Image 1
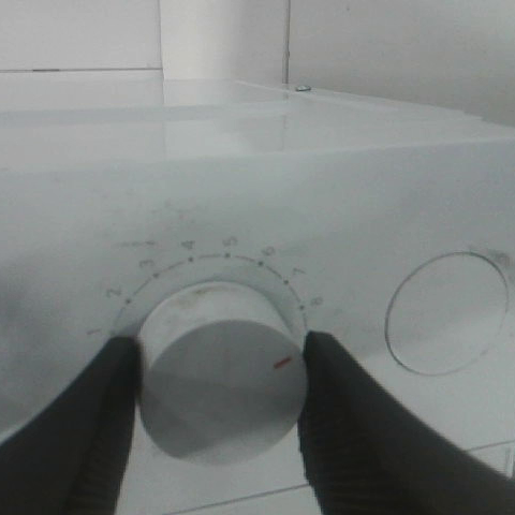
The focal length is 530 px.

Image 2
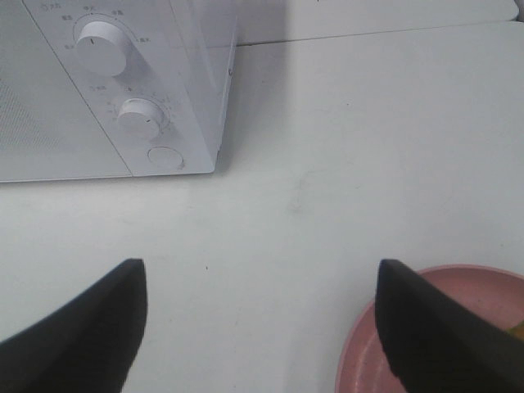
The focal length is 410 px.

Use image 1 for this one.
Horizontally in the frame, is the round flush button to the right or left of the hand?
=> right
